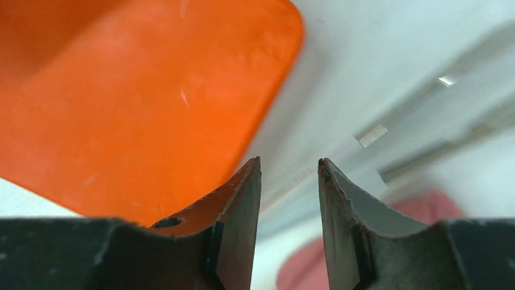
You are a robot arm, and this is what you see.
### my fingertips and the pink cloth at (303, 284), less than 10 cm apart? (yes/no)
no

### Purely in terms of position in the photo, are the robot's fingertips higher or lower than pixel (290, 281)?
higher

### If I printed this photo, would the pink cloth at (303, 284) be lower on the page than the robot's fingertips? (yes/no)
yes

